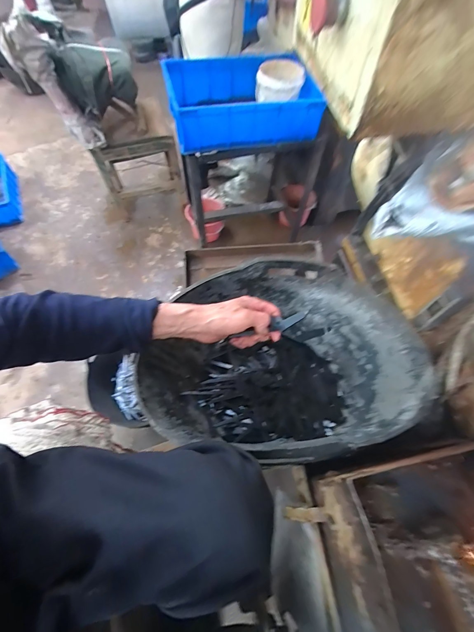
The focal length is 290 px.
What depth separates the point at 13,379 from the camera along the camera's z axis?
131.6 cm

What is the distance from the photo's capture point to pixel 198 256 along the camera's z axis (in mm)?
798

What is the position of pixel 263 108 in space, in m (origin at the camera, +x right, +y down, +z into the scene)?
(0.087, -0.679, 0.947)

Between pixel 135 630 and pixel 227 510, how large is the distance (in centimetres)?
51.8

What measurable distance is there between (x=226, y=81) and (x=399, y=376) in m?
1.235

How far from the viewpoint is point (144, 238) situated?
5.779 feet

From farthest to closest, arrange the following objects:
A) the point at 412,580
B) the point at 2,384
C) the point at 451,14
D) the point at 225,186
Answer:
the point at 225,186, the point at 2,384, the point at 412,580, the point at 451,14

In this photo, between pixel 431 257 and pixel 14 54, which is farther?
pixel 14 54

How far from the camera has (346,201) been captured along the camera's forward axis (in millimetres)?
1729

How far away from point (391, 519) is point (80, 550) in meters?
0.428

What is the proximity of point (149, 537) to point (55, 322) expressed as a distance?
24.4 centimetres

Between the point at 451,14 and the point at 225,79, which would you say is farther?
the point at 225,79

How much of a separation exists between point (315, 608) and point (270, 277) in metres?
0.483

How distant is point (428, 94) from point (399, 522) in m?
0.560

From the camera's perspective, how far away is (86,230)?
1.840 meters

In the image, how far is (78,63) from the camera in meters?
1.170

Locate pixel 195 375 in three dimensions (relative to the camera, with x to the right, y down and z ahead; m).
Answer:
(-0.084, 0.122, 0.590)

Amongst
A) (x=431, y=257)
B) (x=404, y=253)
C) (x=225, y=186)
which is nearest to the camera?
(x=431, y=257)

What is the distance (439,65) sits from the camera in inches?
10.79

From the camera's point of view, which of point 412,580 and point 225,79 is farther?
point 225,79

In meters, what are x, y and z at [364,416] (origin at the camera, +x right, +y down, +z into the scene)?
(0.227, 0.179, 0.516)

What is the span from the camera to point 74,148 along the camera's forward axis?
2263mm

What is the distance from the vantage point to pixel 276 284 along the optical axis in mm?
560
